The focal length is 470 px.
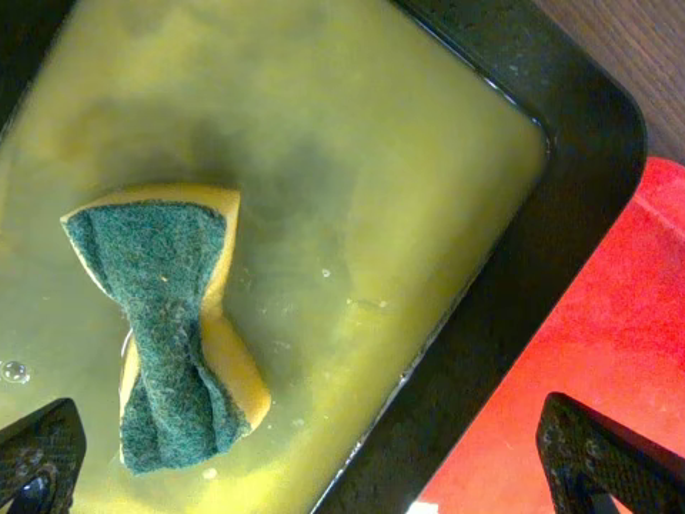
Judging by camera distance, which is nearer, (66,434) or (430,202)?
(66,434)

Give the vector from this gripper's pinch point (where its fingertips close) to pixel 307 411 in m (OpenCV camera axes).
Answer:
(-0.008, 0.031, 0.099)

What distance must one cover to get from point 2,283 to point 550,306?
0.622 feet

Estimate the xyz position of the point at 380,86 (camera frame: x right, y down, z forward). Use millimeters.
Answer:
(14, -63, 172)

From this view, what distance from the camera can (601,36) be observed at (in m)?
0.190

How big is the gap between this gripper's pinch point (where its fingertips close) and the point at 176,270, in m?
0.071

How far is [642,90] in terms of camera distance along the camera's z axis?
0.200m

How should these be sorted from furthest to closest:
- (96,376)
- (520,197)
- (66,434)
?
(520,197) > (96,376) > (66,434)

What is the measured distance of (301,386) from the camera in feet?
0.626

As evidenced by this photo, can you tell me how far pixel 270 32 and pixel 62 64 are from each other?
0.227 feet

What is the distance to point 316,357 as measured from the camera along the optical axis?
0.622 feet

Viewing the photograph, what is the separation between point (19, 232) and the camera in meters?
0.152

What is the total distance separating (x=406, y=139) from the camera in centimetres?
17.8

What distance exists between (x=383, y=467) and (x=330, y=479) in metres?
0.030

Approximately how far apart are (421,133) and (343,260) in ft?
0.188

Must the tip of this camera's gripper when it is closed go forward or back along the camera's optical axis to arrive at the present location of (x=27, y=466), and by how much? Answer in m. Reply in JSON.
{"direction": "back", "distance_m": 0.021}

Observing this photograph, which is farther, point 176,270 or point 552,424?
point 176,270

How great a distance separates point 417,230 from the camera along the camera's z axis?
0.616ft

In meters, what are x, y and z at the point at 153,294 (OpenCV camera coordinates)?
(-0.059, 0.012, 0.140)

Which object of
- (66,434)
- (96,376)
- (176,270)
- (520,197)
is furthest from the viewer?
(520,197)

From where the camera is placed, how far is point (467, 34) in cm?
16.6

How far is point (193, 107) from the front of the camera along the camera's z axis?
6.20 inches

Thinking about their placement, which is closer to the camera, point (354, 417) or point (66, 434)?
point (66, 434)

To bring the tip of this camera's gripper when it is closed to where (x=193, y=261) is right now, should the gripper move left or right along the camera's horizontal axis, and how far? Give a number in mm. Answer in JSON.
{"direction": "left", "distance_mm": 40}

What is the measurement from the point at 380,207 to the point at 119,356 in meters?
0.115

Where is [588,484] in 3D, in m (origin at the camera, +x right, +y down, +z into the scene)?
(0.044, 0.041, 0.084)

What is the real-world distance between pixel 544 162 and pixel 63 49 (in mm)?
181
